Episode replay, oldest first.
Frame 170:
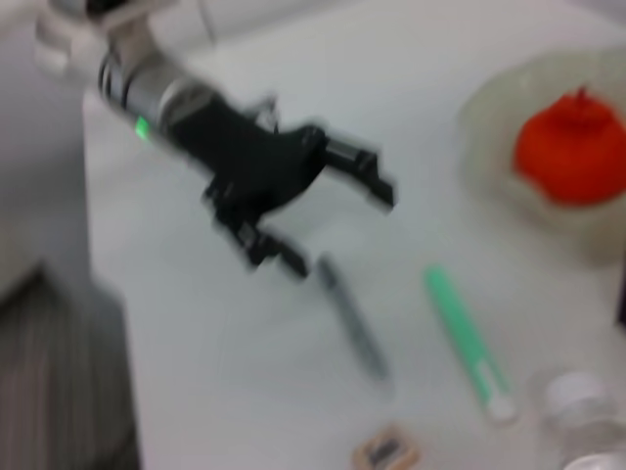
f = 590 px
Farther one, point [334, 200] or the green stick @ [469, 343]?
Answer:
It's point [334, 200].
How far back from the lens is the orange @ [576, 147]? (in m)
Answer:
Approximately 0.435 m.
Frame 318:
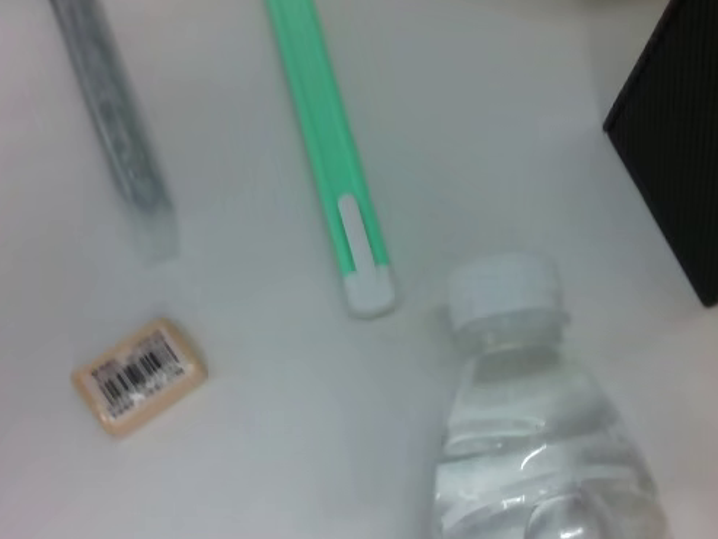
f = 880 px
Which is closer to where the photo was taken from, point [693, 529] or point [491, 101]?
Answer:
Should be point [693, 529].
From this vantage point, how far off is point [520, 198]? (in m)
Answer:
The depth is 0.286 m.
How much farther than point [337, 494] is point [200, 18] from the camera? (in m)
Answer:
Point [200, 18] sits 0.053 m further back.
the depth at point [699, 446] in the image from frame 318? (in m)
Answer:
Looks like 0.260 m.
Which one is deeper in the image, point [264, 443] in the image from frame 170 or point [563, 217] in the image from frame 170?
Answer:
My answer is point [563, 217] in the image from frame 170.
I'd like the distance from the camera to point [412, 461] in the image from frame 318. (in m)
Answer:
Approximately 0.259 m.
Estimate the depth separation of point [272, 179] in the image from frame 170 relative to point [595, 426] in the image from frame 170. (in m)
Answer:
Close to 0.057 m.
